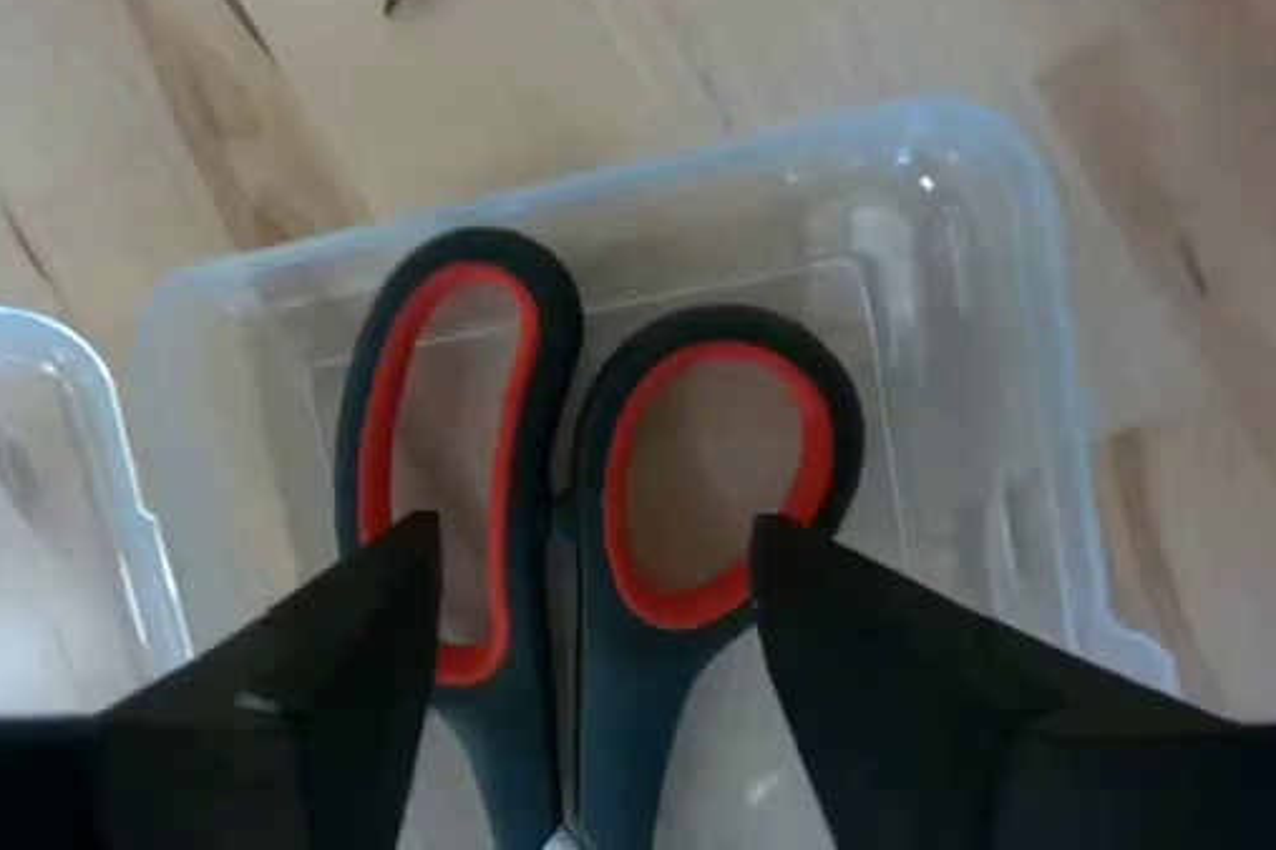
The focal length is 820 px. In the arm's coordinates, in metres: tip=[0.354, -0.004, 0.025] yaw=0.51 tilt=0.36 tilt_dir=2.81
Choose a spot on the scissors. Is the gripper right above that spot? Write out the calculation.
Scissors: at (577, 536)
Going straight down, the gripper lands at: (604, 537)
Offset right in the picture ≈ -0.004 m
Offset up in the picture ≈ -0.001 m
Picture right, in the arm's axes = (cos(yaw), sin(yaw)) = (cos(0.51), sin(0.51)) = (0.873, 0.488)
Picture up, in the arm's axes = (-sin(yaw), cos(yaw)) = (-0.488, 0.873)
Move = offset right · picture right + offset up · picture up = -0.004 · (0.873, 0.488) + (-0.001) · (-0.488, 0.873) = (-0.003, -0.003) m
Target = tip + move = (0.354, -0.004) + (-0.003, -0.003) = (0.351, -0.007) m
Distance to move = √((-0.003)² + (-0.003)²) = 0.004 m
Lined up (within 0.02 m)? 0.004 < 0.02, so yes
